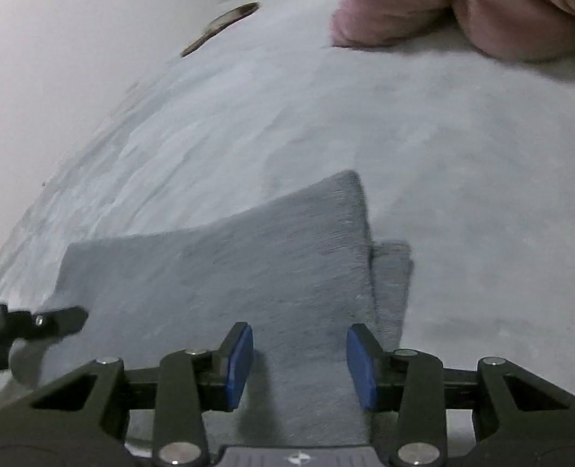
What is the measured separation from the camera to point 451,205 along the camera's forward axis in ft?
0.717

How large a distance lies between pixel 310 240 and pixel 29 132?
4.400ft

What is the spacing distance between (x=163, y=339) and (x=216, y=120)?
0.323 metres

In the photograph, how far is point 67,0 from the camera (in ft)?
4.001

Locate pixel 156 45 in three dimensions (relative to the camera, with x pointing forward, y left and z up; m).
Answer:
(1.631, 0.594, 0.849)

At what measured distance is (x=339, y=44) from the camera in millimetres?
456

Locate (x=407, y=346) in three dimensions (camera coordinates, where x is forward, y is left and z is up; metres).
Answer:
(0.176, -0.055, -0.052)

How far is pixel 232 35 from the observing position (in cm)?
74.1

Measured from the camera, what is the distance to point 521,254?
177mm

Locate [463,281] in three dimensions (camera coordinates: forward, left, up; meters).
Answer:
(0.184, -0.085, -0.023)

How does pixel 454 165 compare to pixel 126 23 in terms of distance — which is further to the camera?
pixel 126 23

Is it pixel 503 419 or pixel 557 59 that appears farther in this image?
pixel 557 59

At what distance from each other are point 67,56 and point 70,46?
48mm

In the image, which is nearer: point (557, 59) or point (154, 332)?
point (154, 332)

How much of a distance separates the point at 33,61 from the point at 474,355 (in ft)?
5.026

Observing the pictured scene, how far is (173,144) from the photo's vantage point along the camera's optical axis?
1.523 ft

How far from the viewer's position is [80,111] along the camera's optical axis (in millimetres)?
1318

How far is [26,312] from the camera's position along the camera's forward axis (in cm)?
23.8

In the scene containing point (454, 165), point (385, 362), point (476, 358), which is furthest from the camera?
point (454, 165)

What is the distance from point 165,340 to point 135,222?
22.0 centimetres

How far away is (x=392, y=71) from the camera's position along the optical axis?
0.356 meters

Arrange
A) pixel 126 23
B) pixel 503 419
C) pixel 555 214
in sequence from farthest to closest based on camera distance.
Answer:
pixel 126 23 → pixel 555 214 → pixel 503 419

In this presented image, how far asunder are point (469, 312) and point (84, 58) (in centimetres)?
160.7
